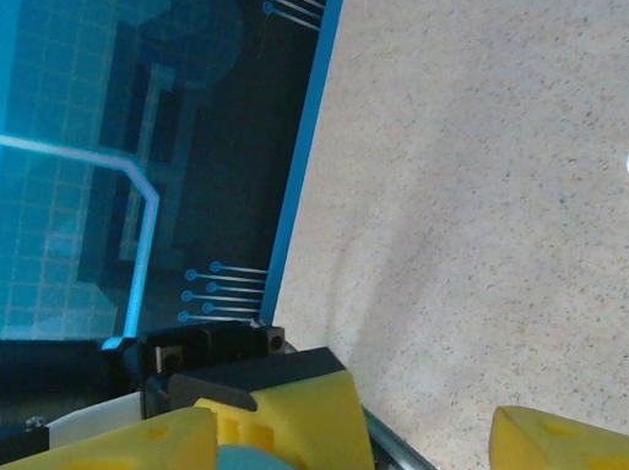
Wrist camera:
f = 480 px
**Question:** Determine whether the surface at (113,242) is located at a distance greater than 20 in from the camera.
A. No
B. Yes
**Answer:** B

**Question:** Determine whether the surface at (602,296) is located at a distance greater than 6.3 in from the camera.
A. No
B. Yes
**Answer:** B

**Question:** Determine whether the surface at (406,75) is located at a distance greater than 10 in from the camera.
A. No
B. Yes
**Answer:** B

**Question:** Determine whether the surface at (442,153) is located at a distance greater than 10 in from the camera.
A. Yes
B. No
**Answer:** A

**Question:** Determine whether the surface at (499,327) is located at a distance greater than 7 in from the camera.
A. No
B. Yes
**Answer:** B

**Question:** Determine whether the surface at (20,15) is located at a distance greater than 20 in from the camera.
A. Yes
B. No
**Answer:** A

